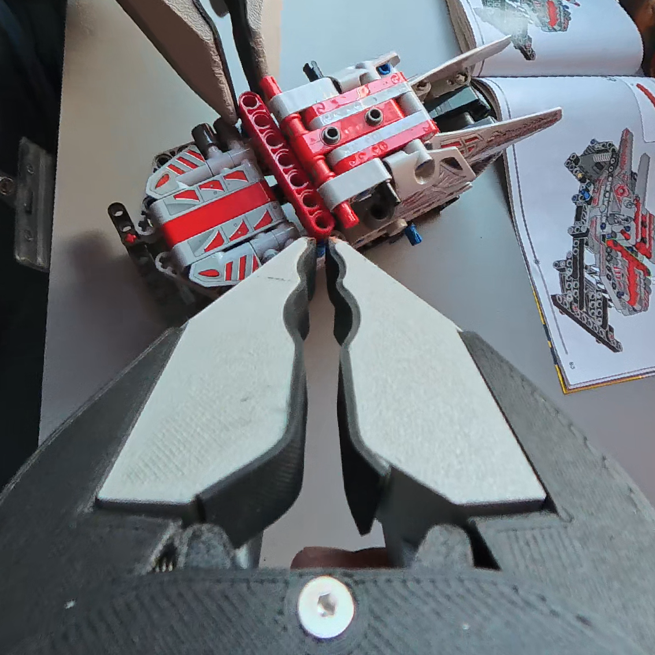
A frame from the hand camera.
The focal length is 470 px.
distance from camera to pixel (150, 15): 131 mm
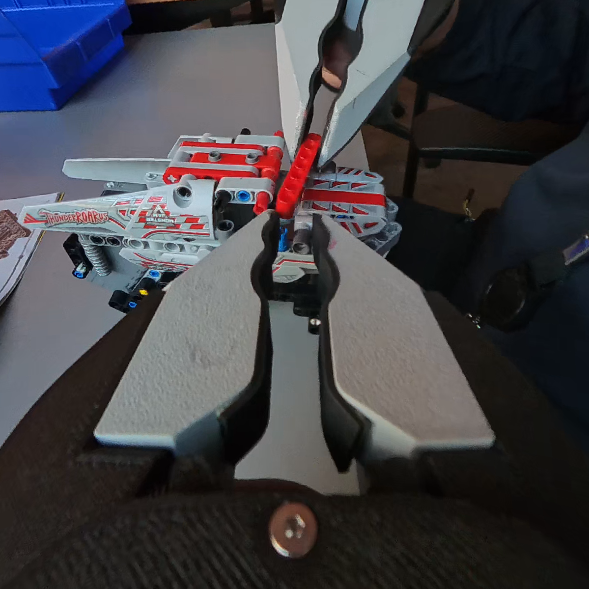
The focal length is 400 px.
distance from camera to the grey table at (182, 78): 432 mm
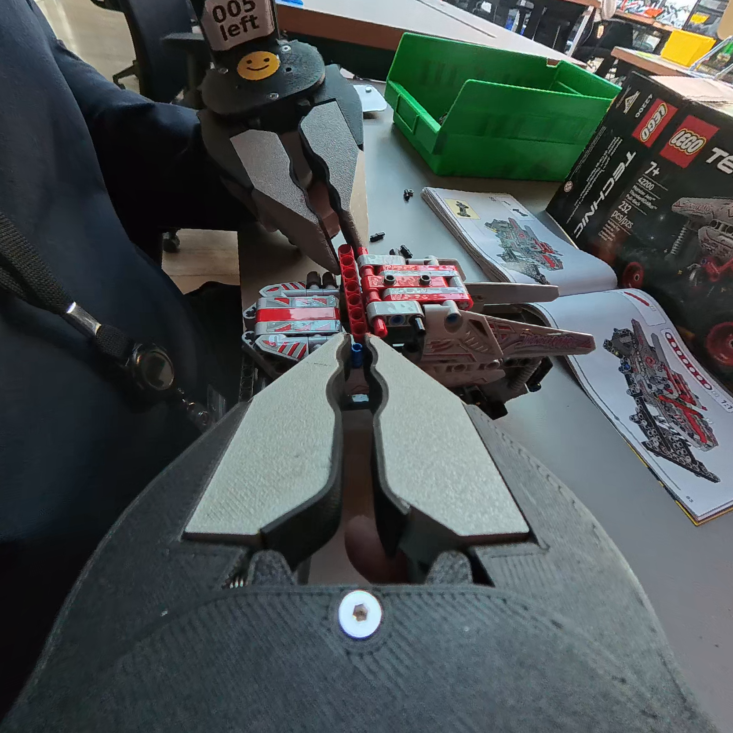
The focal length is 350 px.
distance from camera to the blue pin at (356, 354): 135 mm
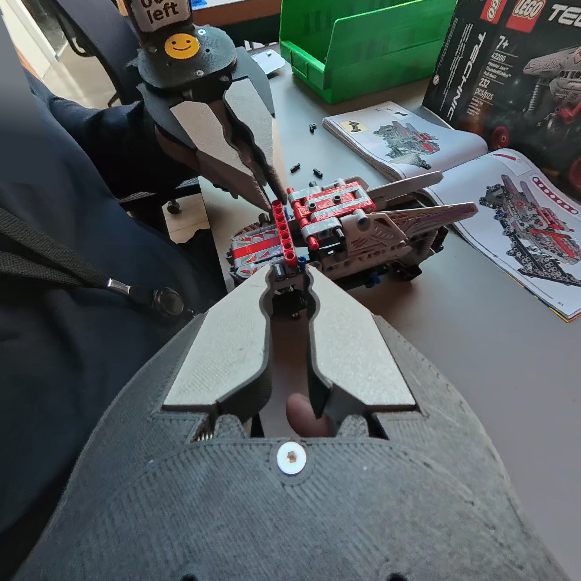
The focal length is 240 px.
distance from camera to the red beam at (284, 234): 154 mm
